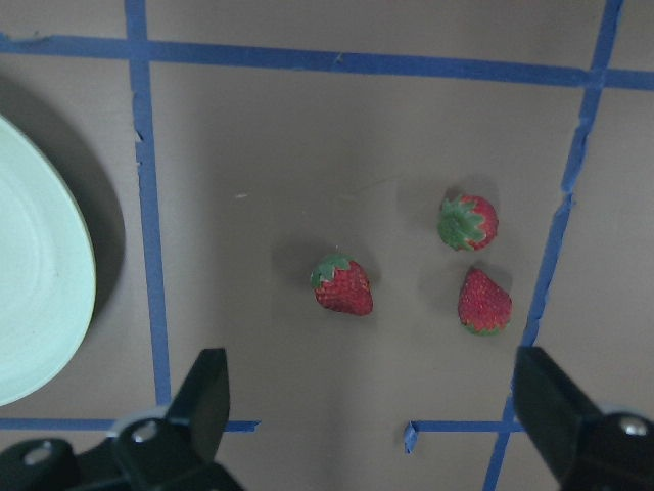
Operator: 50 millimetres wide hole, the strawberry seen at (339,281) pass or not
Robot: Yes.
Operator: Work out how far the strawberry seen at (339,281) is from the camera's viewpoint. No need to be exact.
Robot: Maybe 260 millimetres.
